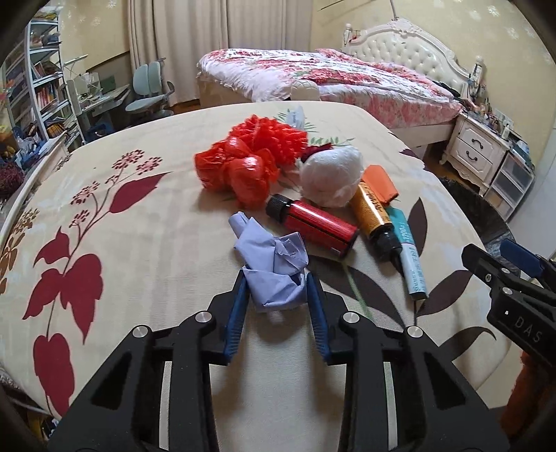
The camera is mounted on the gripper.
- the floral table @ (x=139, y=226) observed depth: 0.168 m
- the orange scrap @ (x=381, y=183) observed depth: 0.185 m
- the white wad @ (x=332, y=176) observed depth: 0.150 m
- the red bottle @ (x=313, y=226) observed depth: 0.144 m
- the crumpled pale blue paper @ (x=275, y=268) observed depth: 0.113 m
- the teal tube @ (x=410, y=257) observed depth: 0.136 m
